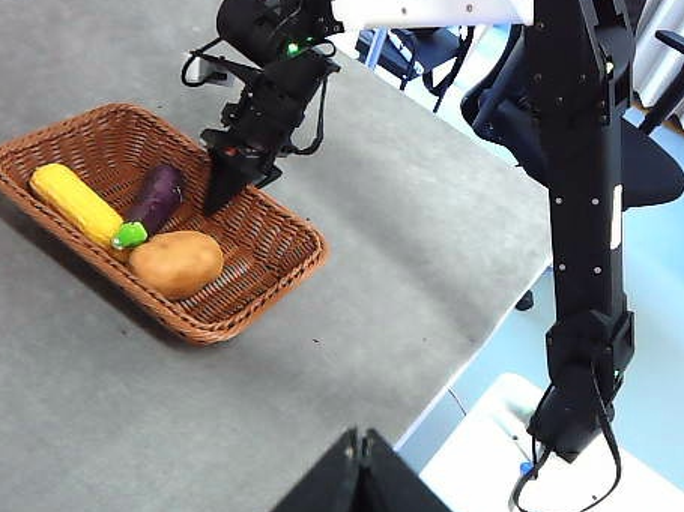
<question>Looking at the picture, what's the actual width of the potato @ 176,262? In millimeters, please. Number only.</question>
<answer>78</answer>
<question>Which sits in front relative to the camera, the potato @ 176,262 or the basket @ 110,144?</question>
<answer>potato</answer>
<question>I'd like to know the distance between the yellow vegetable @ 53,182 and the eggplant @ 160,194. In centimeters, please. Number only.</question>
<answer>9.7</answer>
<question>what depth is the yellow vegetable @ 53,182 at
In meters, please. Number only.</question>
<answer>0.637</answer>
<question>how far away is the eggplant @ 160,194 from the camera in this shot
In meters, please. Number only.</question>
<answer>0.683</answer>
